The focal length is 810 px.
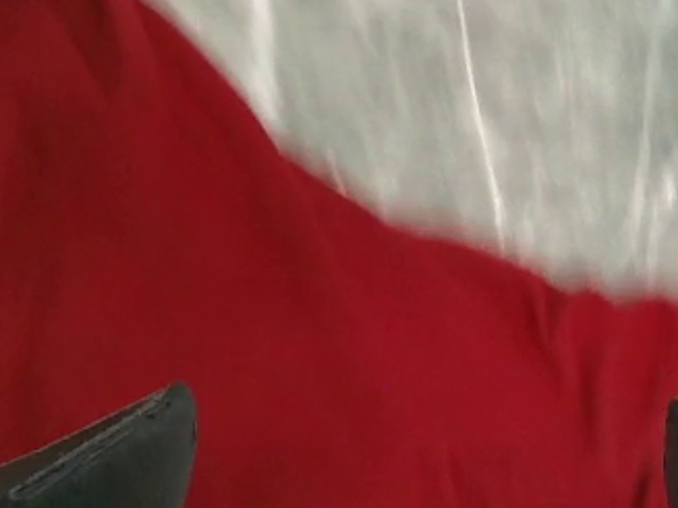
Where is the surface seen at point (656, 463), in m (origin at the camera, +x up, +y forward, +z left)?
(-0.115, 0.422, -0.174)

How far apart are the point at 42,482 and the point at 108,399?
204mm

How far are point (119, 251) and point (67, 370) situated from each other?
0.046 meters

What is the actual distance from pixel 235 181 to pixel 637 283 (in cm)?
25.0

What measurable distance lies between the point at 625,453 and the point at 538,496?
0.069m

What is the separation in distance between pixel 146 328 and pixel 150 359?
12mm

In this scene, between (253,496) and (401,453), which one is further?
(401,453)

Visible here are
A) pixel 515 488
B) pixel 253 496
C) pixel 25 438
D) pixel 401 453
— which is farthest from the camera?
pixel 515 488

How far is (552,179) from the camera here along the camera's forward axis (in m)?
0.426

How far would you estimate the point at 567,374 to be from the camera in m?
0.408

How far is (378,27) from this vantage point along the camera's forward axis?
14.93 inches

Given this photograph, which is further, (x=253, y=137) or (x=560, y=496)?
(x=560, y=496)

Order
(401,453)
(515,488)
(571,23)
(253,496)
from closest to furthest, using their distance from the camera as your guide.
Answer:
(253,496) → (401,453) → (515,488) → (571,23)

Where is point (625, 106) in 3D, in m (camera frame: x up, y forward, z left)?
(0.086, 0.462, -0.167)

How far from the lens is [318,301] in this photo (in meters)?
0.343

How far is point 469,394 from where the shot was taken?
37.6 cm

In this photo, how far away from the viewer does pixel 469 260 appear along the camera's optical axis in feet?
1.277

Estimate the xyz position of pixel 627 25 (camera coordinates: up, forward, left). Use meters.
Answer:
(0.135, 0.470, -0.170)

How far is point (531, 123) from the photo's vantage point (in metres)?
0.423

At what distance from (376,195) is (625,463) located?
0.207 m

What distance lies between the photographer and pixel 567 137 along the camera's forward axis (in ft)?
1.425

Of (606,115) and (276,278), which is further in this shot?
(606,115)

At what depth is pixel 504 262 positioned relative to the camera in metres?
0.402
